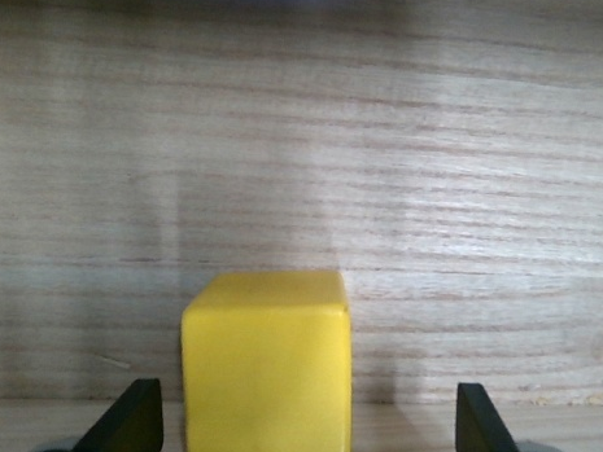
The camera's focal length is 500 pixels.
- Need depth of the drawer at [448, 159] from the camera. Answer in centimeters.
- 19 cm
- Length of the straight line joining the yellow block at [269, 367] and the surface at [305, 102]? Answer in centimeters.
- 10 cm
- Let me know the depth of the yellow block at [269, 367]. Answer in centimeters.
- 15 cm
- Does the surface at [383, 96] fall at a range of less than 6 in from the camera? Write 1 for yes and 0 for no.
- 0
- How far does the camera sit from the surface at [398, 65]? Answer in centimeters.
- 18 cm
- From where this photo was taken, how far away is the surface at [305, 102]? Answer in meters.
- 0.19 m
